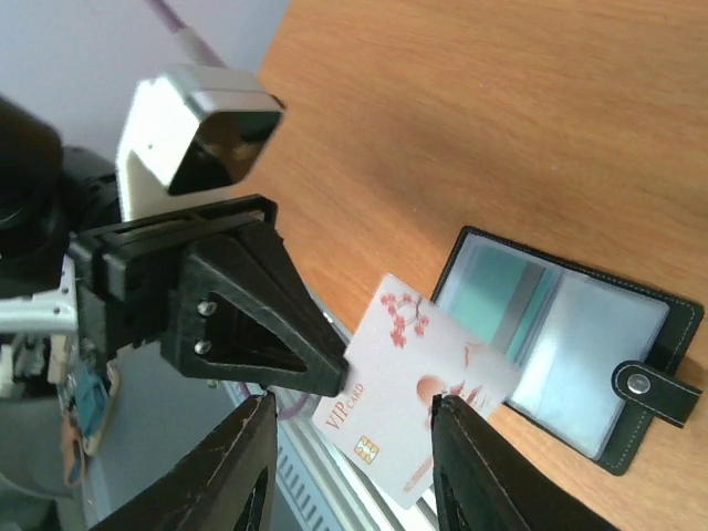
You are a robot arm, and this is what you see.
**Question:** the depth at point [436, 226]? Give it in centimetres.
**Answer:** approx. 35.2 centimetres

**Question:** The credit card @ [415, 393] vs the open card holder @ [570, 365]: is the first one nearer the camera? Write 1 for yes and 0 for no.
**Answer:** 1

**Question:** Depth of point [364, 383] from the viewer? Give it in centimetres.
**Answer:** approx. 16.5 centimetres

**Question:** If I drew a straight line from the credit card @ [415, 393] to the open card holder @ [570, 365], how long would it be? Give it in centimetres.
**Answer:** approx. 15.1 centimetres

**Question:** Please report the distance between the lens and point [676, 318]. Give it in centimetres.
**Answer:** approx. 23.1 centimetres

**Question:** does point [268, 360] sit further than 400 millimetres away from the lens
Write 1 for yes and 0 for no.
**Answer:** 0

